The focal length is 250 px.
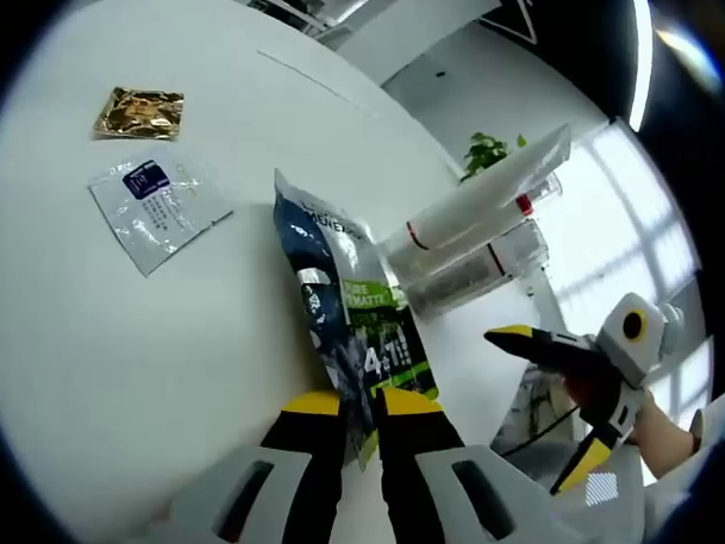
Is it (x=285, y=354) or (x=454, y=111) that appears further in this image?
(x=454, y=111)

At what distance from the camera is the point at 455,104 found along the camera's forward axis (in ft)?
7.731

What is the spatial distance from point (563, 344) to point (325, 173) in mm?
278

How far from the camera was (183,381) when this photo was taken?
0.073 metres

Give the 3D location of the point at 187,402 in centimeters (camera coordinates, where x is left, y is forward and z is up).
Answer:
(6.7, 7.0, -5.0)

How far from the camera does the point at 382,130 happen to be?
454 millimetres

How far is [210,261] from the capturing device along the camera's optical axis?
0.105m

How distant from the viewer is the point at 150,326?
0.072 metres

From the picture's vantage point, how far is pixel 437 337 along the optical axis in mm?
224

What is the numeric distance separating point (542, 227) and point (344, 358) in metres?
2.490

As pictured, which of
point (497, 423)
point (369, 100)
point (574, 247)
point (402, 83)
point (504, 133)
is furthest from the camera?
point (402, 83)

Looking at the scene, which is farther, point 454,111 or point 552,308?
point 454,111

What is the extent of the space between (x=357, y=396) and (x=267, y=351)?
0.046 metres

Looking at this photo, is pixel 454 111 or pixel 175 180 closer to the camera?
pixel 175 180

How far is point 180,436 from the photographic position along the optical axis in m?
0.060

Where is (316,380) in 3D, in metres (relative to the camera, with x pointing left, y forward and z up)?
(0.024, 0.118, -0.055)

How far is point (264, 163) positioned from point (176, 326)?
0.130m

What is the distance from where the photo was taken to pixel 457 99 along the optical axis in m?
2.329

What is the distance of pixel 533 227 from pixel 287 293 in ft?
0.564

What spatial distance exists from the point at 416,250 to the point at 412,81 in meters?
3.631

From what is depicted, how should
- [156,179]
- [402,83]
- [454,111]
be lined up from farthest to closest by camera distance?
[402,83] > [454,111] > [156,179]

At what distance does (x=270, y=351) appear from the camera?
0.108 meters

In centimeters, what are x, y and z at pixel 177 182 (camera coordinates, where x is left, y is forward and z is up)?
(10.1, 10.5, 4.9)
